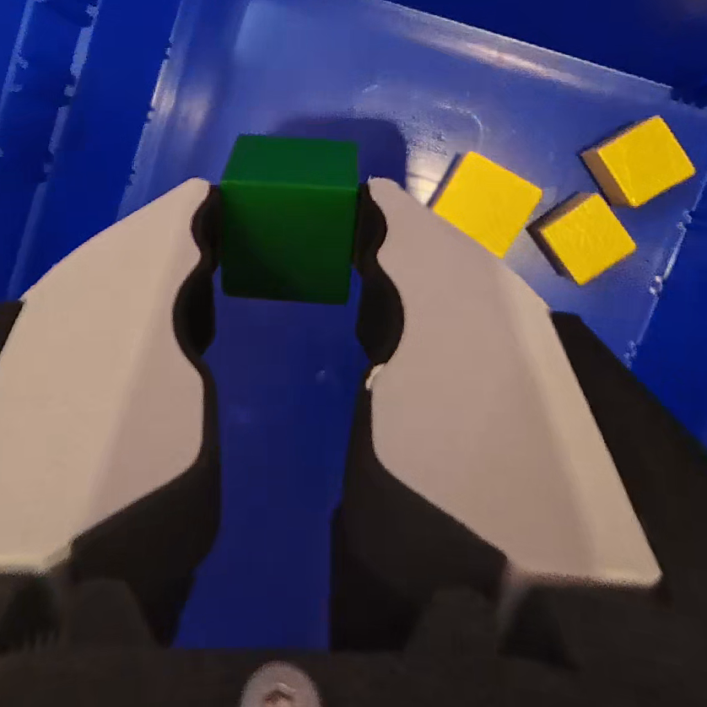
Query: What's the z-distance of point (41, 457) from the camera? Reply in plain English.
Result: Approximately 7.2 cm.
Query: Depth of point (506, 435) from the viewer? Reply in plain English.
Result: Point (506, 435) sits about 8.0 cm away.
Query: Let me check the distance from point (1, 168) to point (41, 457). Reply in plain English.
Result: About 12.5 cm apart.
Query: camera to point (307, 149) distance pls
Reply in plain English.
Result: 13.1 cm or so.
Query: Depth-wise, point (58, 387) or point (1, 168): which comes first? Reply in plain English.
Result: Point (58, 387) sits closer.
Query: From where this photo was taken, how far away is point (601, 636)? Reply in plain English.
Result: The camera is 6.5 cm from point (601, 636).
